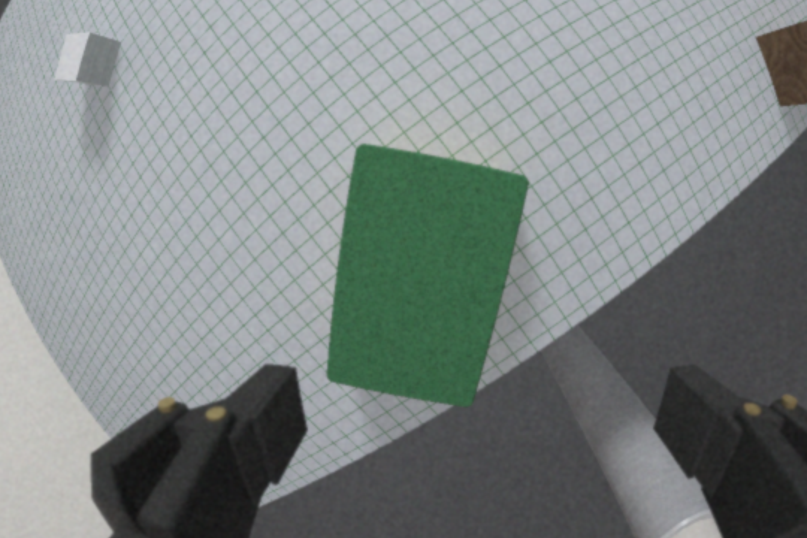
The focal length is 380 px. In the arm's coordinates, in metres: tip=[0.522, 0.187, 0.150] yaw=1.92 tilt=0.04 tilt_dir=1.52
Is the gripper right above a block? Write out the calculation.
Block: at (801, 67)
Spot straight below the gripper: (471, 318)
Gap right in the picture ≈ 0.204 m
Gap up in the picture ≈ 0.148 m
Picture right, in the arm's axes = (cos(yaw), sin(yaw)) = (cos(1.92), sin(1.92)) = (-0.342, 0.940)
Picture up, in the arm's axes = (-sin(yaw), cos(yaw)) = (-0.940, -0.342)
Move = gap right × picture right + gap up × picture up = 0.204 × (-0.342, 0.940) + 0.148 × (-0.940, -0.342) = (-0.209, 0.141) m
New position = tip + move = (0.522, 0.187) + (-0.209, 0.141) = (0.313, 0.328) m
Distance to move = √((-0.209)² + 0.141²) = 0.252 m
Lined up (within 0.02 m)? 0.252 ≥ 0.02, so no
